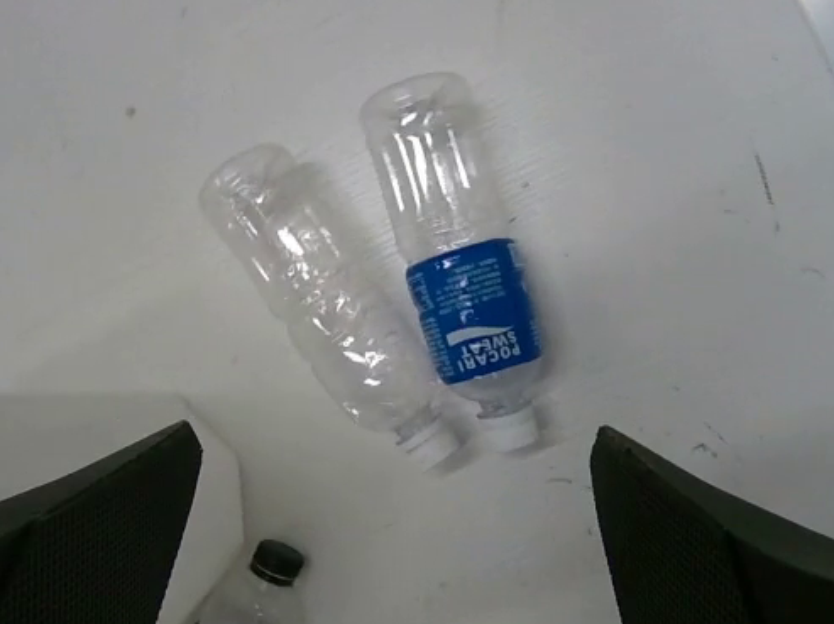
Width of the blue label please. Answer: Roughly 2.3 inches
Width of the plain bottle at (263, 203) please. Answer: Roughly 2.4 inches
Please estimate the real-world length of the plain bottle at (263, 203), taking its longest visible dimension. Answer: Roughly 9.0 inches
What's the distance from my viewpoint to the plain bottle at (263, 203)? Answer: Roughly 16.6 inches
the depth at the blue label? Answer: Roughly 13.5 inches
